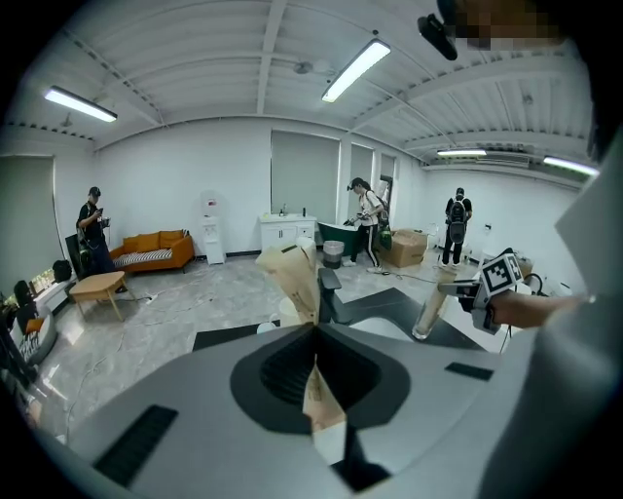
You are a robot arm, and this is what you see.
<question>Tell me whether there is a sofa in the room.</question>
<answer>Yes, there's a sofa.</answer>
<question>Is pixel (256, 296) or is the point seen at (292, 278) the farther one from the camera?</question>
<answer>Pixel (256, 296)</answer>
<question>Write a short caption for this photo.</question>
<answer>People work in a bright white room, seen through a wide fisheye lens.</answer>
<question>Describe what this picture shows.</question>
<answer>A fisheye view of a white-walled room with a grey tiled floor shows three people standing around the far side, an orange sofa, a wooden table and cardboard boxes, with an arm holding a device bearing a black-and-white square marker on the right.</answer>
